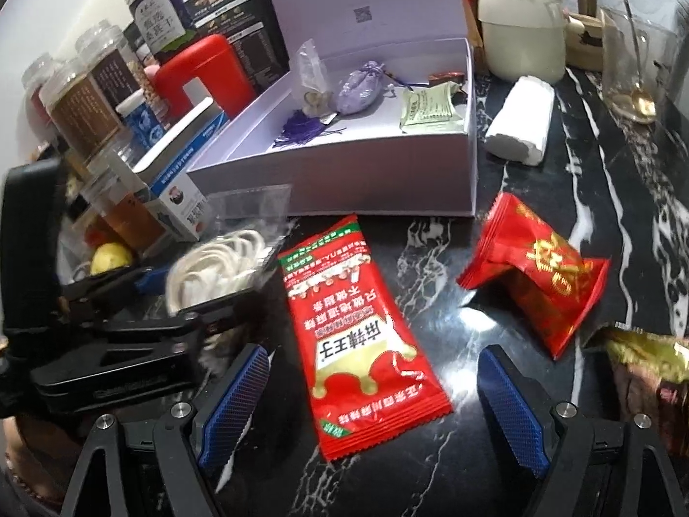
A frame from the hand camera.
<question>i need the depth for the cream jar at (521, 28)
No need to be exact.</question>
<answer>20 centimeters</answer>
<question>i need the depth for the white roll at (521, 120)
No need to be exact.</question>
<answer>19 centimeters</answer>
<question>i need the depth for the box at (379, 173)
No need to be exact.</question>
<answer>17 centimeters</answer>
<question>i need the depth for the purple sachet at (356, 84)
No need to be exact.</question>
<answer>27 centimeters</answer>
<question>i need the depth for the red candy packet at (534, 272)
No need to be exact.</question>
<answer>11 centimeters</answer>
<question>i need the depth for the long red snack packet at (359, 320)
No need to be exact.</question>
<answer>14 centimeters</answer>
